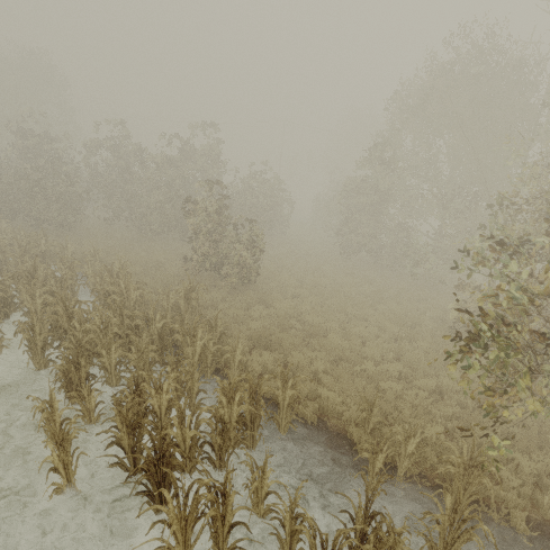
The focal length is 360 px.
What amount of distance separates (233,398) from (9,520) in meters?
4.00

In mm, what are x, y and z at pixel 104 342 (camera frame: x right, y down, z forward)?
(-3896, 1557, 8262)

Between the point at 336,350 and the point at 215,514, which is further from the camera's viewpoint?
the point at 336,350

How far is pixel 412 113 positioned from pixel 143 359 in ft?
63.5

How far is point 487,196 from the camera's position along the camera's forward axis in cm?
1573

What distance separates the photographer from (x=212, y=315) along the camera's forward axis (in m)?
12.4

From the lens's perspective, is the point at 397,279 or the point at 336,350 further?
the point at 397,279

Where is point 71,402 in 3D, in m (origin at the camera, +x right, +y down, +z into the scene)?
(-4.44, 2.80, 7.87)

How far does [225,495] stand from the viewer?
471 cm

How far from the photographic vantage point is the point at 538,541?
5.72 metres

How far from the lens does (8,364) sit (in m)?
9.74

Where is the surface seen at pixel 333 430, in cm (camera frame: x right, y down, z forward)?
(132, 348, 788)

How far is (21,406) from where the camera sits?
26.9 ft

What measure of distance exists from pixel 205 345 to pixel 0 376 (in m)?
5.32

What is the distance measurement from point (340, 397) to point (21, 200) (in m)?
23.5

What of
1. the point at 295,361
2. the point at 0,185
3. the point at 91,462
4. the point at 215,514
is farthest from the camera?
the point at 0,185

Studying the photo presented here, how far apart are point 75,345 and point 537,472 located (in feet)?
32.9

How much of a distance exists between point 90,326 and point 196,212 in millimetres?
8794

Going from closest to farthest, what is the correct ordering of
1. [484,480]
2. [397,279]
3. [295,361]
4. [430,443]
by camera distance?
[484,480]
[430,443]
[295,361]
[397,279]

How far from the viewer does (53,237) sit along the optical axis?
68.0 feet

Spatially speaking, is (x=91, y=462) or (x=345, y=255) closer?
(x=91, y=462)
